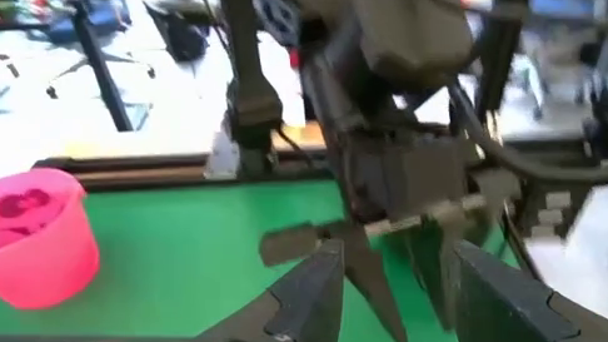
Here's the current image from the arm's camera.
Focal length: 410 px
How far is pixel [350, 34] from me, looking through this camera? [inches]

Approx. 8.8 inches

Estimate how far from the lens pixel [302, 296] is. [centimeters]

Approx. 7.2 centimeters

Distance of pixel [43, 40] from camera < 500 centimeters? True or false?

True

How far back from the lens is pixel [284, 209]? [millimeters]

Approx. 620 millimeters

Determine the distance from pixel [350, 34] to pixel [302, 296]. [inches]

Approx. 7.1 inches

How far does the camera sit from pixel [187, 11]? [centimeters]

Approx. 98.7 centimeters

